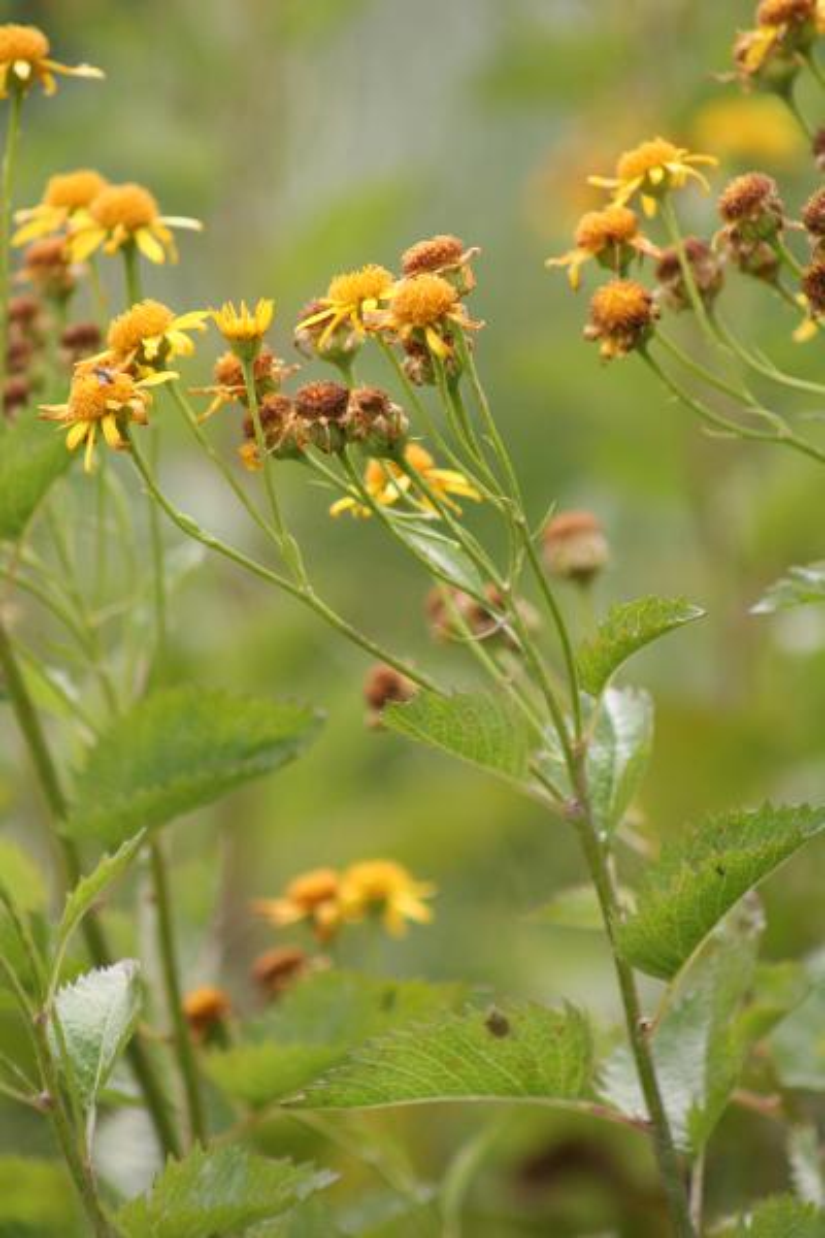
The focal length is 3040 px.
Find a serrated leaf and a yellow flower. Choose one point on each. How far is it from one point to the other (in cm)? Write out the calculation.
Serrated leaf: pixel (467, 1061), depth ~ 49.0 cm
Yellow flower: pixel (401, 483), depth ~ 53.6 cm
Gap across the image ~ 9.6 cm
Depth gap = 53.6 - 49.0 = 4.6 cm
Straight-line distance = sqrt(gap across the image**2 + depth gap**2) = sqrt(9.6**2 + 4.6**2) = 10.6 cm
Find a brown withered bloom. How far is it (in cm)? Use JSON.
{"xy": [576, 547], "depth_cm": 59.3}
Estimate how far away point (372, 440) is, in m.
0.496
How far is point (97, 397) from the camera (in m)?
0.491
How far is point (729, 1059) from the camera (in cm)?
51.3
